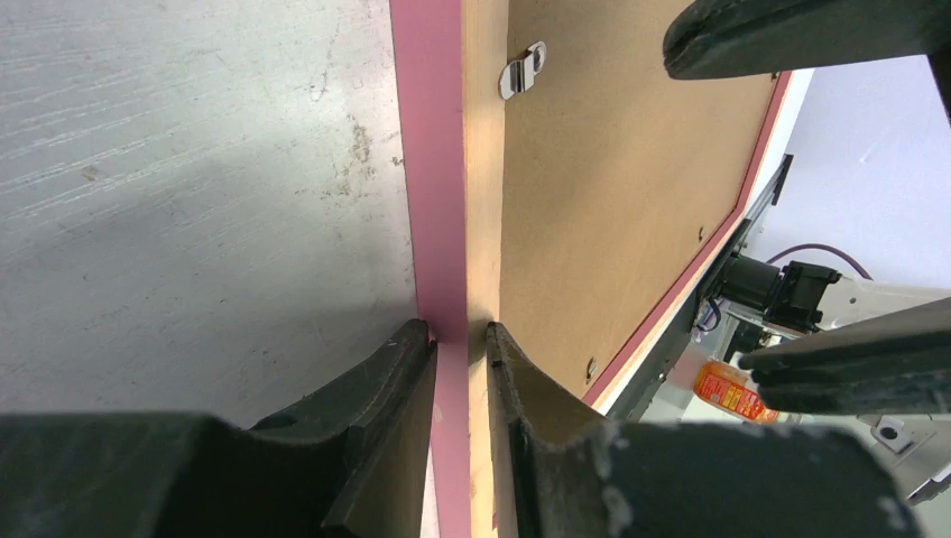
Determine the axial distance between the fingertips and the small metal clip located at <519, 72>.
3.1 cm
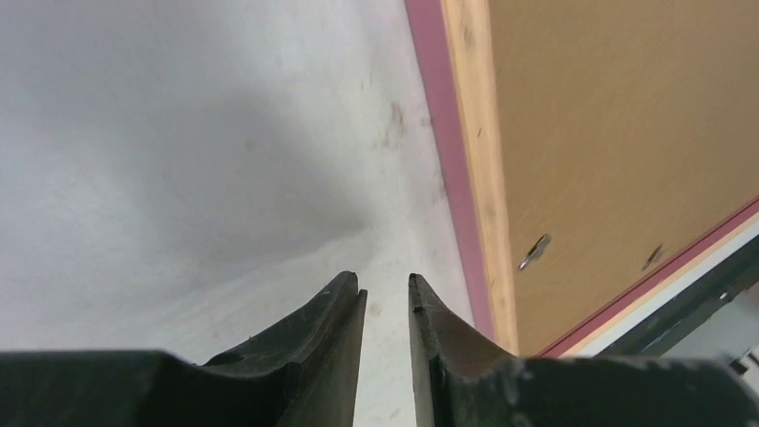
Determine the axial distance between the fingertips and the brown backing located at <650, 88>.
9.9 cm
